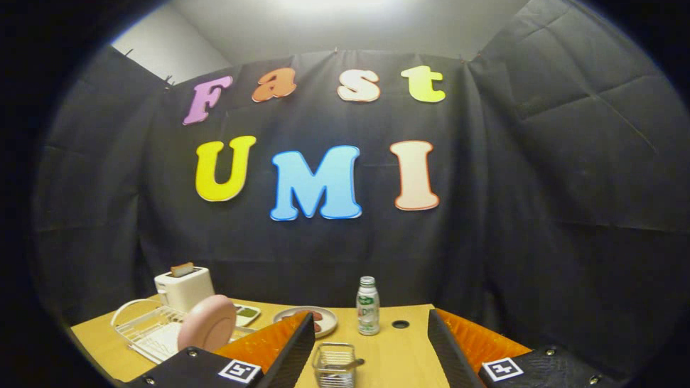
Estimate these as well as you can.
point (386,208) z-depth: 0.81 m.
sensor-to-point (456,158) distance: 0.81 m.
point (418,81) / point (273,329) distance: 1.10 m.
point (339,246) distance from viewpoint: 0.80 m.
camera-nearest of point (552,130) and point (273,329): Point (273,329).
point (418,81) depth beyond point (379,335): 0.41 m.
straight-line distance point (386,208) to point (379,335): 0.48 m.
